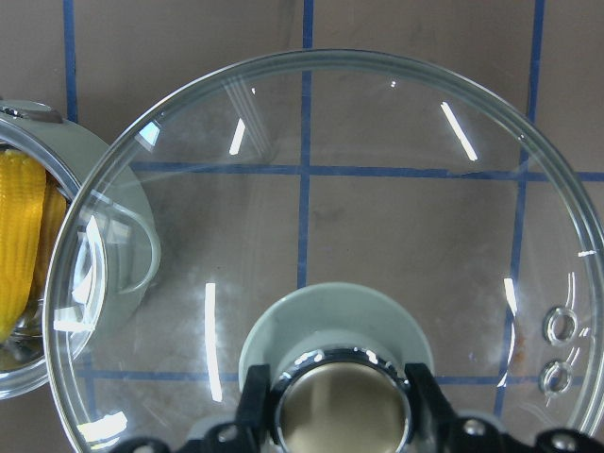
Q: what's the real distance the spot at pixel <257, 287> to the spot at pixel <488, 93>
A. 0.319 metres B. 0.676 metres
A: A. 0.319 metres
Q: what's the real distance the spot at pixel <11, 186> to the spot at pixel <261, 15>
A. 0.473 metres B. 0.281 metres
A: B. 0.281 metres
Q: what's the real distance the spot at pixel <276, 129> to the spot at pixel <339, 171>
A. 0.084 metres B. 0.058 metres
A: A. 0.084 metres
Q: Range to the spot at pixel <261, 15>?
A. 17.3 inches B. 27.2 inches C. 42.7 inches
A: A. 17.3 inches
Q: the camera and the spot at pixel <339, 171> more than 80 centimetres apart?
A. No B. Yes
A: A. No
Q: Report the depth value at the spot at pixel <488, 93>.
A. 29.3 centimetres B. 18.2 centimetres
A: B. 18.2 centimetres
